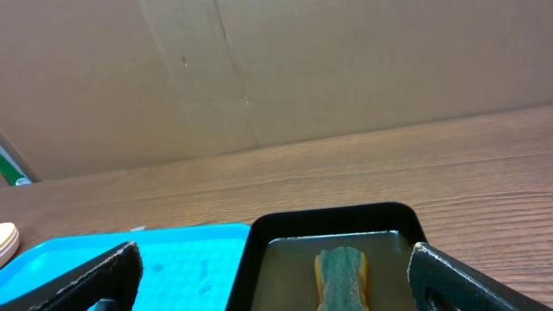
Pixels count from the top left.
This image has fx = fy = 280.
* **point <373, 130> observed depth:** 60.5 centimeters
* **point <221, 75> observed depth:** 59.3 centimeters
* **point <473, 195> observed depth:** 35.9 centimeters
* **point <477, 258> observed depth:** 27.9 centimeters
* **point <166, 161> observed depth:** 72.9 centimeters
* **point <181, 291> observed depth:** 32.9 centimeters
